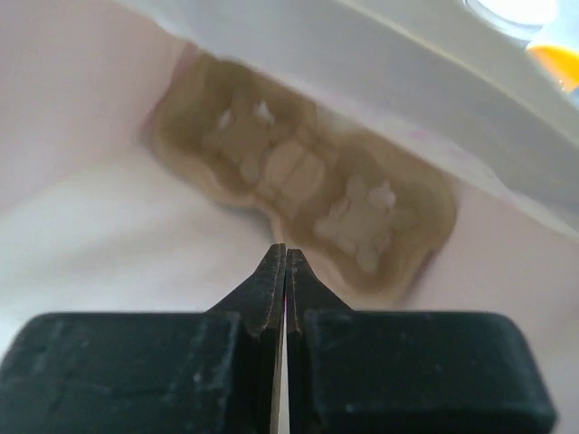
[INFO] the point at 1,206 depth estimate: 257 millimeters
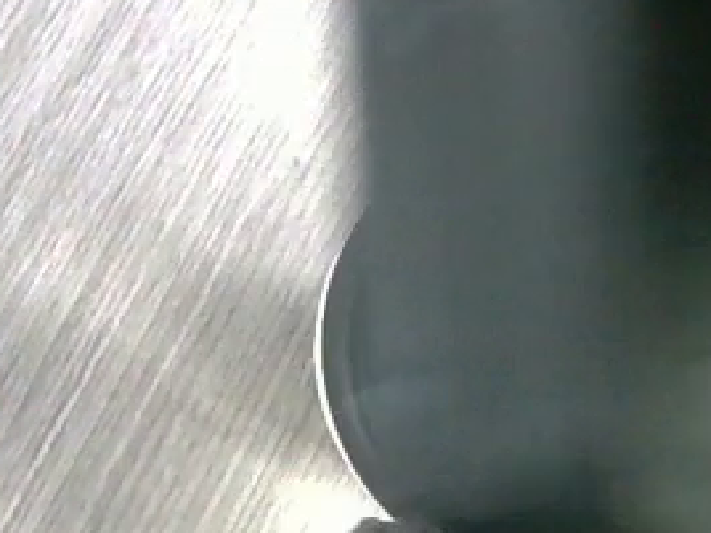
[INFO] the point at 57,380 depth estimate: 296 millimeters
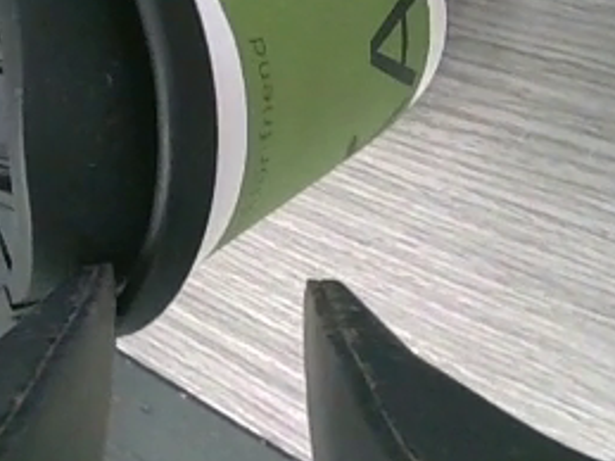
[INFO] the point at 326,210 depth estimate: 265 millimeters
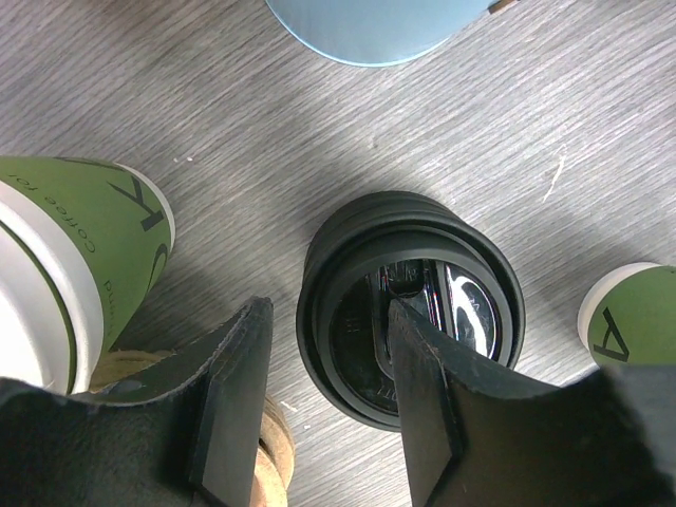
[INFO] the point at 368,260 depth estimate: 136 millimeters
